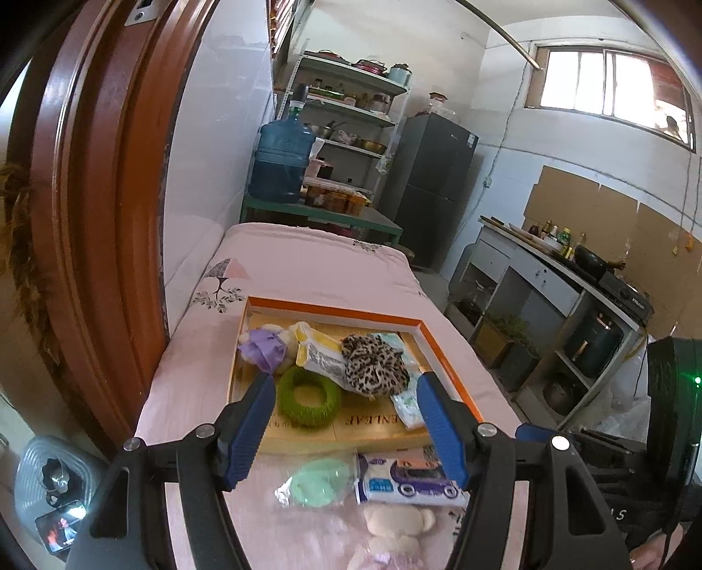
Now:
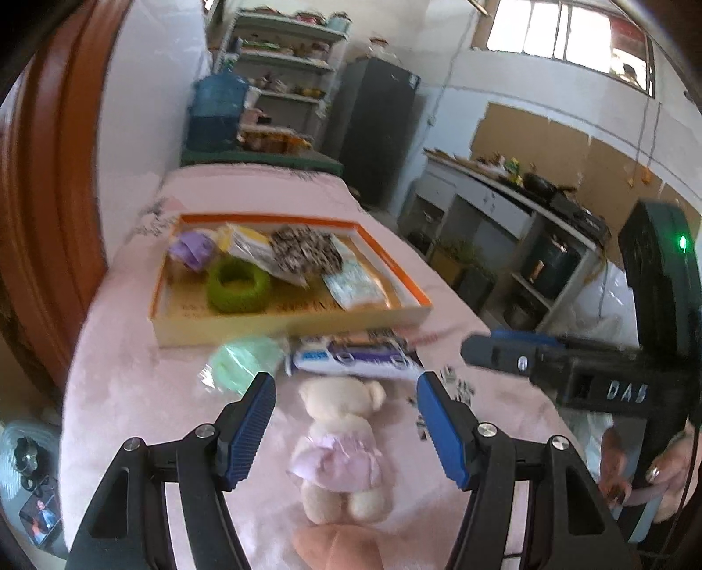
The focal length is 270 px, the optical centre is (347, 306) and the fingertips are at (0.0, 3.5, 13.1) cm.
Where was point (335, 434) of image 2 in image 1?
[391, 552]
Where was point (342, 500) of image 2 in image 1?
out of view
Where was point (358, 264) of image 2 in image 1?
[421, 373]
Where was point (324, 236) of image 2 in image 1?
[394, 352]
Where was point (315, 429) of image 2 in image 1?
[374, 544]
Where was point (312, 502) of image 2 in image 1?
out of view
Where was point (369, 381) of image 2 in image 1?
[423, 508]
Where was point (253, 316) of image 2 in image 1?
[323, 431]
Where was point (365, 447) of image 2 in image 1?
[412, 561]
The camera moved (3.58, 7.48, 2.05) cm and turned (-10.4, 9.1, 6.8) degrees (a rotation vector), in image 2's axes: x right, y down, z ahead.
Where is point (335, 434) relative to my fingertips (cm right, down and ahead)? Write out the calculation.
Same point in image 1: (391, 552)
Lens distortion: too large to triangulate
Estimated depth ≈ 15.1 cm
Right of the camera ≈ -0.7 cm
Down from the camera ≈ 7.8 cm
From the fingertips = (right, down, depth) - fingertips = (-0.7, 7.8, 15.1) - (0.0, 3.5, 13.1) = (-0.7, 4.3, 2.0) cm
Would closing now pinch that exact spot? no
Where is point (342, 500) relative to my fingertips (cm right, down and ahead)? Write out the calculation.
Same point in image 1: out of view, so can't triangulate
Estimated depth ≈ 13.8 cm
Right of the camera ≈ -0.4 cm
Down from the camera ≈ 12.2 cm
From the fingertips = (right, down, depth) - fingertips = (-0.4, 12.2, 13.8) - (0.0, 3.5, 13.1) = (-0.4, 8.7, 0.7) cm
Would closing now pinch that exact spot? no
